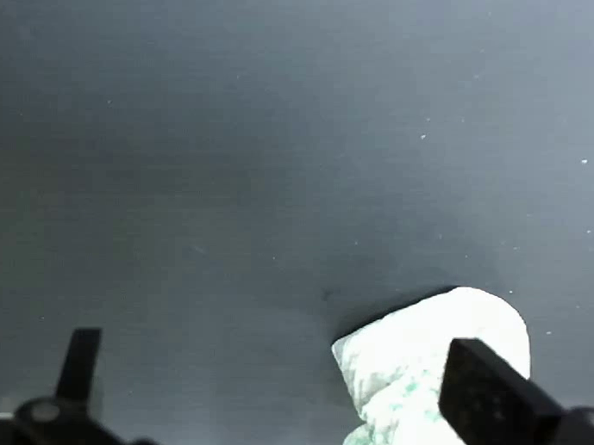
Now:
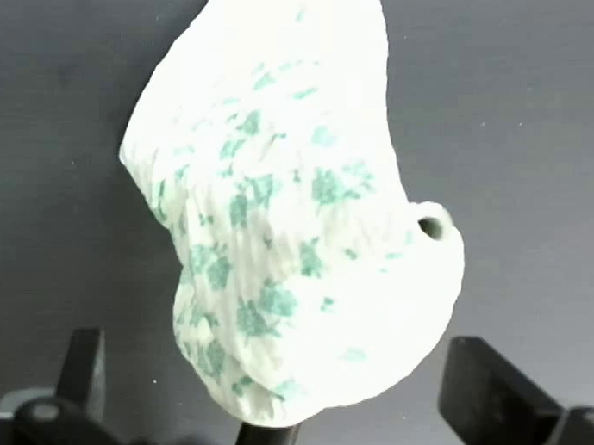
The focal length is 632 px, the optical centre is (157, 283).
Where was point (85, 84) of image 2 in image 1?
[336, 302]
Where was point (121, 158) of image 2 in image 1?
[334, 349]
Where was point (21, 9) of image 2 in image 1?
[326, 253]
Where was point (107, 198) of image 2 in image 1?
[310, 362]
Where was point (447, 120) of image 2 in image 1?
hidden
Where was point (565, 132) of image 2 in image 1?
hidden
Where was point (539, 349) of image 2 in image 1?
out of view
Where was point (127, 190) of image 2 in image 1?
[324, 363]
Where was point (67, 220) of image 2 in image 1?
[279, 364]
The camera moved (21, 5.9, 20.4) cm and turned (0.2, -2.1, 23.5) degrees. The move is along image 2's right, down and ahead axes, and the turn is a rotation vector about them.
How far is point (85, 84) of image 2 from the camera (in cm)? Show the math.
Same point in image 1: (336, 302)
Lens distortion: small
Without the rotation = (336, 302) rotated by (-0.2, 2.1, -23.5) degrees = (354, 226)
Parallax in x = 354 − 85 = 269 px
Pixels from centre = 354 − 157 = 197 px
Depth = (focal length × move right − pixels from centre × move ahead) ÷ parallax = (632 × 21 − 197 × 20.4) ÷ 269 = (13272 − 4018.8) ÷ 269 = 9253.2 ÷ 269 = 34.4 cm
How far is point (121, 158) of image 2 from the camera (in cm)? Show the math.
Same point in image 1: (334, 349)
Lens distortion: small
Without the rotation = (334, 349) rotated by (-0.2, 2.1, -23.5) degrees = (371, 270)
Parallax in x = 371 − 121 = 250 px
Pixels from centre = 371 − 157 = 214 px
Depth = (focal length × move right − pixels from centre × move ahead) ÷ parallax = (632 × 21 − 214 × 20.4) ÷ 250 = (13272 − 4365.6) ÷ 250 = 8906.4 ÷ 250 = 35.6 cm
